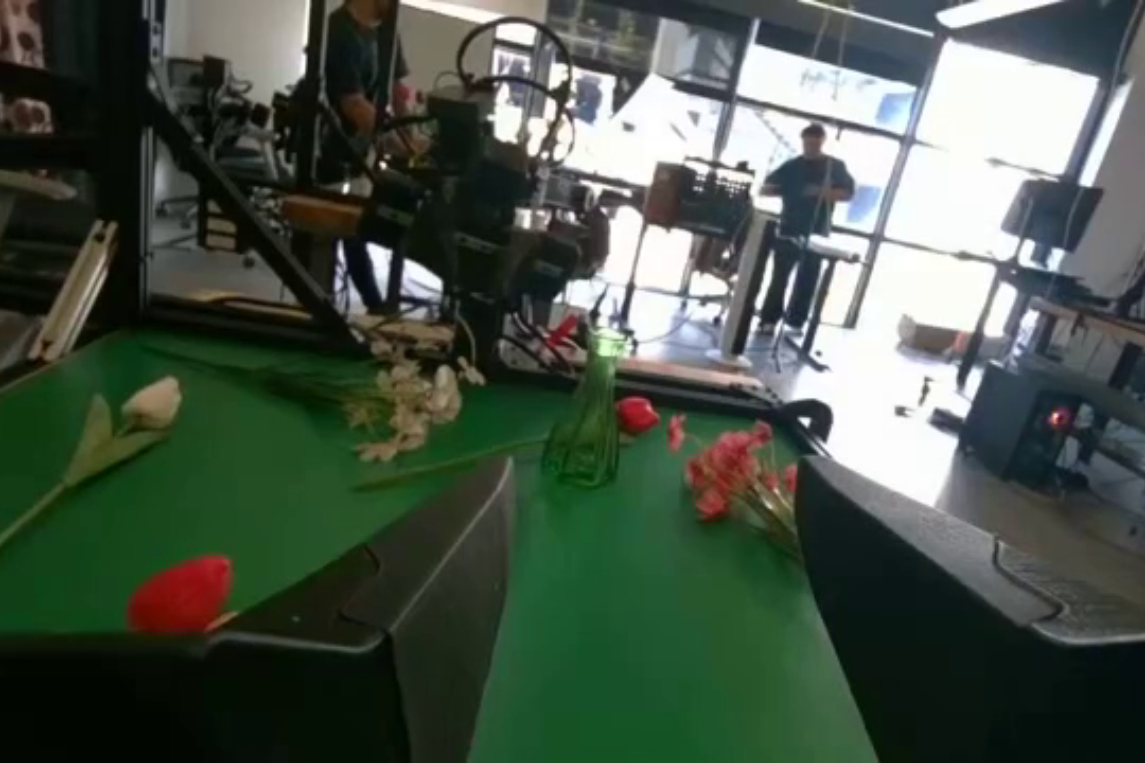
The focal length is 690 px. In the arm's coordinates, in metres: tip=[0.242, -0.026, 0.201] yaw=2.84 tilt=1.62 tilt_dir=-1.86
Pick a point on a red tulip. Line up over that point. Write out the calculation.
Red tulip: at (179, 596)
Where the gripper would land: below the image
Offset right in the image: about -0.179 m
Offset up in the image: about 0.180 m
Image right, in the arm's axes = (cos(yaw), sin(yaw)) = (cos(2.84), sin(2.84)) = (-0.955, 0.297)
Image up, in the arm's axes = (-sin(yaw), cos(yaw)) = (-0.297, -0.955)
Move = offset right * image right + offset up * image up = -0.179 * (-0.955, 0.297) + 0.180 * (-0.297, -0.955) = (0.117, -0.225) m
New position = tip + move = (0.242, -0.026) + (0.117, -0.225) = (0.359, -0.251) m
Distance to move = sqrt(0.117^2 + (-0.225)^2) = 0.254 m
Lined up before moving (within 0.02 m)? 0.254 >= 0.02, so no
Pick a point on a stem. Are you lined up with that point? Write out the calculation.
Stem: at (13, 528)
Where the gripper would land: below the image
Offset right in the image: about -0.302 m
Offset up in the image: about 0.238 m
Image right, in the arm's axes = (cos(yaw), sin(yaw)) = (cos(2.84), sin(2.84)) = (-0.955, 0.297)
Image up, in the arm's axes = (-sin(yaw), cos(yaw)) = (-0.297, -0.955)
Move = offset right * image right + offset up * image up = -0.302 * (-0.955, 0.297) + 0.238 * (-0.297, -0.955) = (0.218, -0.317) m
New position = tip + move = (0.242, -0.026) + (0.218, -0.317) = (0.460, -0.343) m
Distance to move = sqrt(0.218^2 + (-0.317)^2) = 0.385 m
Lined up (within 0.02 m)? 0.385 >= 0.02, so no
